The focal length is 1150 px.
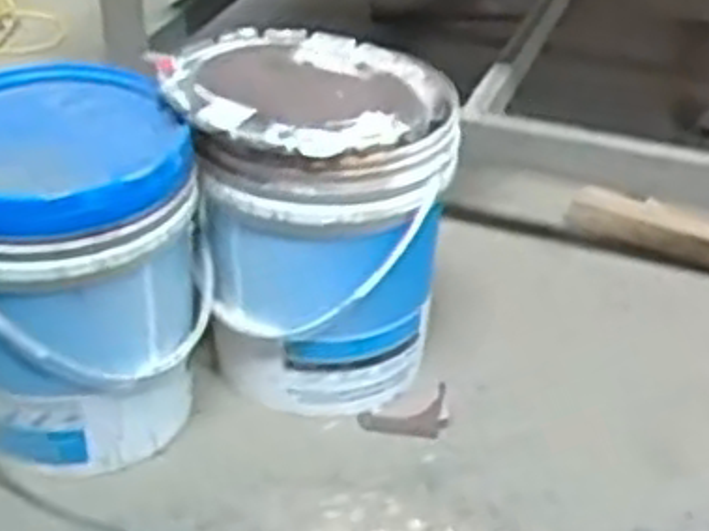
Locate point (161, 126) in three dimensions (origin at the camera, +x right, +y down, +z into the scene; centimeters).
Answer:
(-21.4, -15.5, 127.4)

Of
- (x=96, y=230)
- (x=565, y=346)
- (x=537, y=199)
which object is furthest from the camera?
(x=537, y=199)

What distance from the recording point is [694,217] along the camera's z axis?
1712 mm

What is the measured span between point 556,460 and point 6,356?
650mm

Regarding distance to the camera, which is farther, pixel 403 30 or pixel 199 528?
pixel 403 30

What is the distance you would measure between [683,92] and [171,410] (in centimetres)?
126.5

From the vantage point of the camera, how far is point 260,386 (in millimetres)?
1437

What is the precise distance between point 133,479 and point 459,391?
417 mm

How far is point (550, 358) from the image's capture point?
1.560m

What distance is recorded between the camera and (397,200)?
1.253 m

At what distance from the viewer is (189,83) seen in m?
1.293

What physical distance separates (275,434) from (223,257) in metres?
0.237

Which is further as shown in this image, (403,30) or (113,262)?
(403,30)

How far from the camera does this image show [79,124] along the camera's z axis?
4.249 feet

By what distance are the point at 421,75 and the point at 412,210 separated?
213 mm

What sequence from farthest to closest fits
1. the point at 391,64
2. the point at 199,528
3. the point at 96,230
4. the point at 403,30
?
1. the point at 403,30
2. the point at 391,64
3. the point at 199,528
4. the point at 96,230

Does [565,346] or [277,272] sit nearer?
[277,272]

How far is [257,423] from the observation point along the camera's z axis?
1.435m

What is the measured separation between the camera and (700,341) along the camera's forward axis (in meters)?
1.641

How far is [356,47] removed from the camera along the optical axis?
143.8 centimetres

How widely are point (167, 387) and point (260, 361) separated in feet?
0.436

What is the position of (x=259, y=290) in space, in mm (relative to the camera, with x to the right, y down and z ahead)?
(-111, 29, 1340)

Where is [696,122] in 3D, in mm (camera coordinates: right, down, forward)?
(633, -265, 2139)
